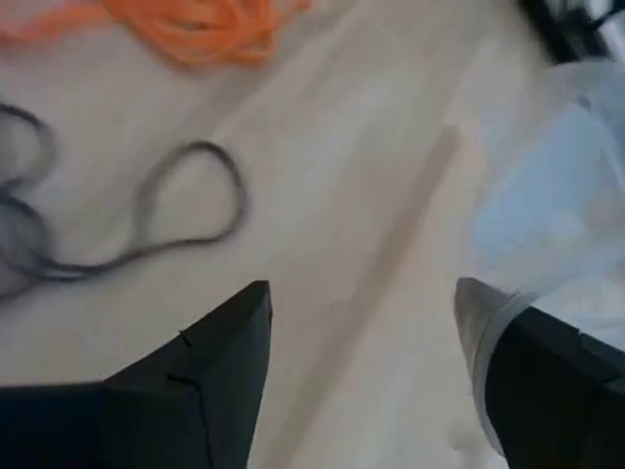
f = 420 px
Query: quick check: pixel (539, 317) or pixel (434, 150) closer to cam?
Result: pixel (539, 317)
Query: Which object has the greater depth, pixel (393, 384) or pixel (181, 48)?
Result: pixel (393, 384)
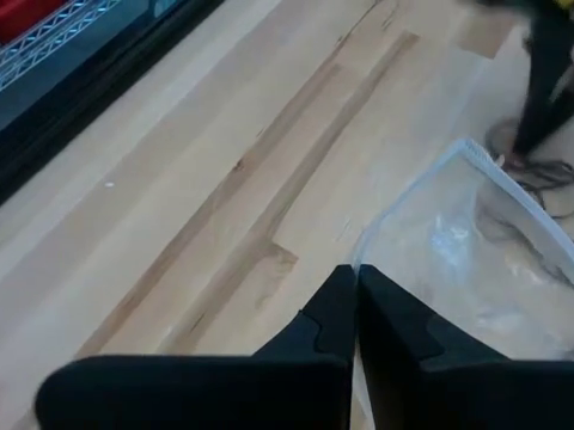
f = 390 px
Query: quick check: pixel (544, 148) or pixel (304, 25) closer to cam?
Result: pixel (544, 148)
Query: Which object has the greater depth, pixel (324, 117) or pixel (525, 167)?
Result: pixel (324, 117)
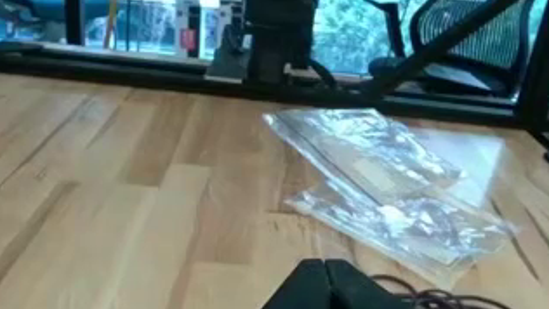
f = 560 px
Query: quick check: pixel (548, 287) or pixel (70, 85) closer to cam?
Result: pixel (548, 287)
Query: Which object has the greater depth, pixel (145, 188) or pixel (412, 58)?
Result: pixel (412, 58)
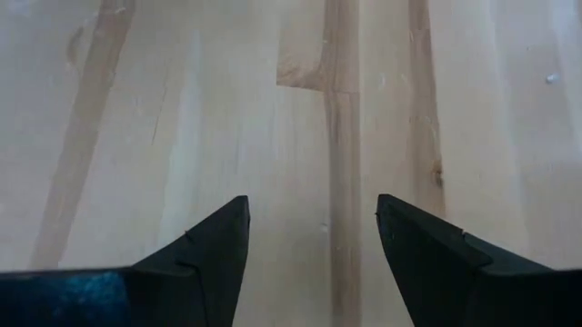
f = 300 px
Query: quick check: pixel (428, 75) or pixel (75, 85) closer to cam?
Result: pixel (75, 85)
Query: Which object has the greater depth, pixel (484, 147) or pixel (407, 260)?
Result: pixel (484, 147)
